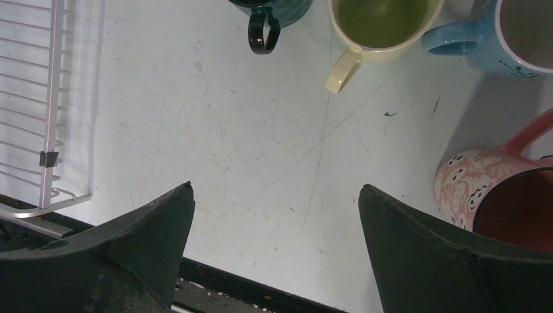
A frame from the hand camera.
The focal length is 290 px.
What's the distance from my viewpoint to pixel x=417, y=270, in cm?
About 8.7 cm.
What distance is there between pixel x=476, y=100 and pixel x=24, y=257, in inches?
About 14.0 in.
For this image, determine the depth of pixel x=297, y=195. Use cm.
About 35.5 cm.
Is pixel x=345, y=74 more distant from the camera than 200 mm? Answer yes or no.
Yes.
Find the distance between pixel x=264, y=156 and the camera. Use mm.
About 359 mm.
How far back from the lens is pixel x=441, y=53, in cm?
About 25.3 cm.
